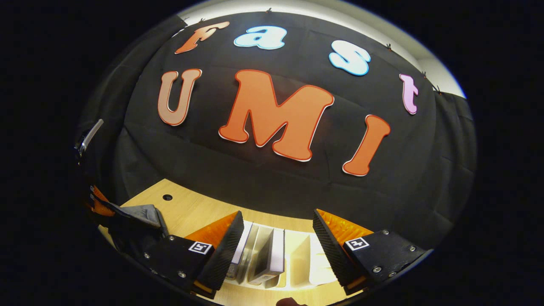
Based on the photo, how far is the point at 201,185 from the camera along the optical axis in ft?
2.05

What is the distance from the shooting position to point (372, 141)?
1.464 ft

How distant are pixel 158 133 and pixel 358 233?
83.3 centimetres

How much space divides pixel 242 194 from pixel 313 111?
0.51m

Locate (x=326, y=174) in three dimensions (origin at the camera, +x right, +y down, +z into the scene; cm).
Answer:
(21.7, 8.5, 52.7)

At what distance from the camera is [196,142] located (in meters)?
0.52

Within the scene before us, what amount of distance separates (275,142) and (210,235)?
16.58 inches

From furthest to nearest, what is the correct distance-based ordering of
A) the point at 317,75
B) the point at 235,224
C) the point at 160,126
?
the point at 160,126, the point at 317,75, the point at 235,224

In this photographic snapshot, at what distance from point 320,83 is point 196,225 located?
2.561 ft

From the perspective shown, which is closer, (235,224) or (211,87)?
(235,224)

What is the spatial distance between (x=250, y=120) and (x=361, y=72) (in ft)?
1.66

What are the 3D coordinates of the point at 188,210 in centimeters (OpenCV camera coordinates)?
(-39.6, 28.3, 49.7)

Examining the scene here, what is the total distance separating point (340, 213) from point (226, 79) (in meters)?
0.89

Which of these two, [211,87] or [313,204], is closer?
[211,87]

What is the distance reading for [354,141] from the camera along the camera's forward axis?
45.7 centimetres

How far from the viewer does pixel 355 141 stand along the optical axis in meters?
0.46

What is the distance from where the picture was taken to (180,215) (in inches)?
17.45

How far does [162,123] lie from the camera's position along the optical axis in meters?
0.50

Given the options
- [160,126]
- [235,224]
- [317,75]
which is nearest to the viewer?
[235,224]

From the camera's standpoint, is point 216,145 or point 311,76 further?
point 216,145

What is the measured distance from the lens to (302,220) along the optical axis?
640mm

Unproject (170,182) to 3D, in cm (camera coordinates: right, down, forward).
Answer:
(-63.6, 18.2, 65.1)

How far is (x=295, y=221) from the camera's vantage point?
24.42 inches
